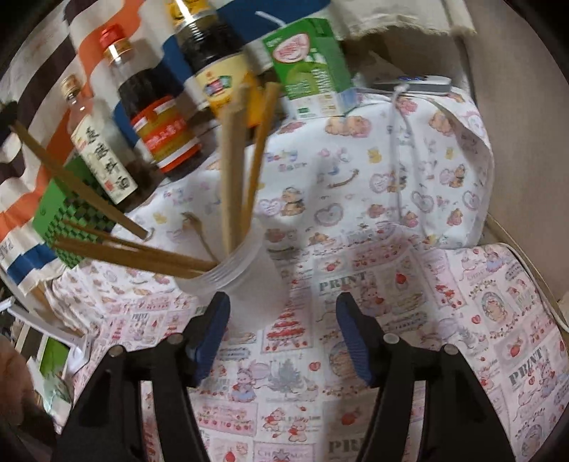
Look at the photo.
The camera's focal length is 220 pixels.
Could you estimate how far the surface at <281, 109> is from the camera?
~244 mm
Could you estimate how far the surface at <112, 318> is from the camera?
~344 mm
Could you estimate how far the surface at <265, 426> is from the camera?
~135 mm
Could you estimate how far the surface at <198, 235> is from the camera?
~213 mm
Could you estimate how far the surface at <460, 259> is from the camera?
~170 mm
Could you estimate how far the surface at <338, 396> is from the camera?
~139 mm
